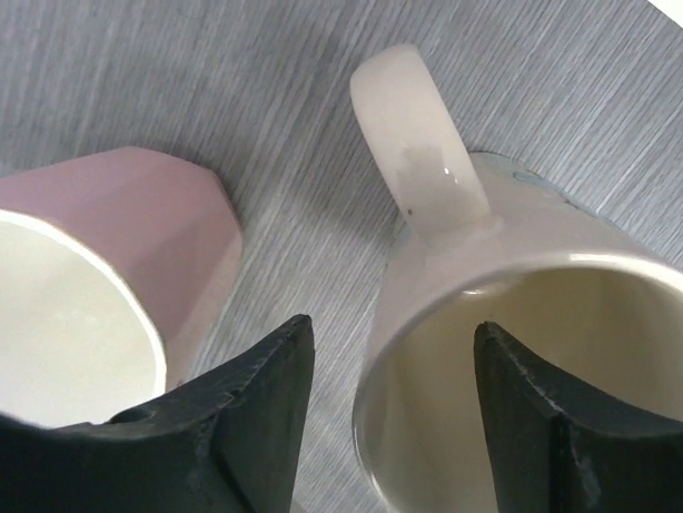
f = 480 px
Which object has the smaller distance to the gripper's fingertips, the cup or the cream mug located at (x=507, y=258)? Answer: the cream mug
To place the cream mug at the handle, would a person move it down or up in the picture? Answer: up
Someone wants to drag the handle to the cup. Do they drag it right or left in the picture? Answer: left
